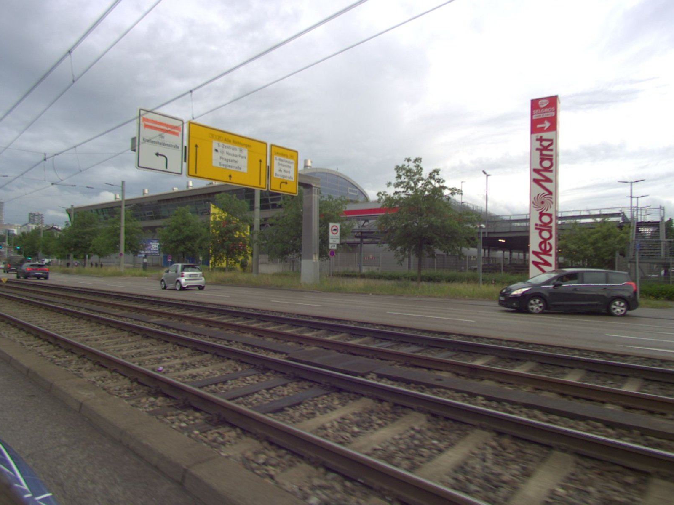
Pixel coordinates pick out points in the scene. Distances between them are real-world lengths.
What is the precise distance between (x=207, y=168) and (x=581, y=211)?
2628cm

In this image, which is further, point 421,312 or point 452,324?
point 421,312

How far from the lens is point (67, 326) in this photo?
10.3 meters

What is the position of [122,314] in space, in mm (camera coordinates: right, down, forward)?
(-5804, 1651, 11485)

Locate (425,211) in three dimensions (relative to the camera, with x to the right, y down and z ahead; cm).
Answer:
(502, -229, 2371)

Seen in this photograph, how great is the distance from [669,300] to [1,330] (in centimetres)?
2445

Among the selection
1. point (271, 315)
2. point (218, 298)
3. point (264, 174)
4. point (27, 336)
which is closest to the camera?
point (27, 336)

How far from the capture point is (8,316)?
480 inches

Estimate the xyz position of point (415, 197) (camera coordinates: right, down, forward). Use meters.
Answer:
(4.99, -3.43, 26.72)

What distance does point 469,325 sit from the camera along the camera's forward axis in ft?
34.8

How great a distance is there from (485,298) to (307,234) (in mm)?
12213

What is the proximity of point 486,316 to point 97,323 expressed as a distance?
10.9 m

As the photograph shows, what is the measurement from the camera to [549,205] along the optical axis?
66.7 feet

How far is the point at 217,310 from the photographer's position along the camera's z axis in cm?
1251

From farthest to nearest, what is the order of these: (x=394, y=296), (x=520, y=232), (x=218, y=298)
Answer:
(x=520, y=232), (x=394, y=296), (x=218, y=298)

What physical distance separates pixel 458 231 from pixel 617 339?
623 inches

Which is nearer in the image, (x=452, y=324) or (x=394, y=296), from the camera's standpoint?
(x=452, y=324)

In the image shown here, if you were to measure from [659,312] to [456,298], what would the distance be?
805 centimetres

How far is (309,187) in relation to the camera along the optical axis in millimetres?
27791

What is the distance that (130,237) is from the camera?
182ft

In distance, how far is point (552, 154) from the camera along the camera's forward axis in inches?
801

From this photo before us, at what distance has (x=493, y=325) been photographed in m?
10.7

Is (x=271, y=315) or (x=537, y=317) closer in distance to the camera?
(x=271, y=315)
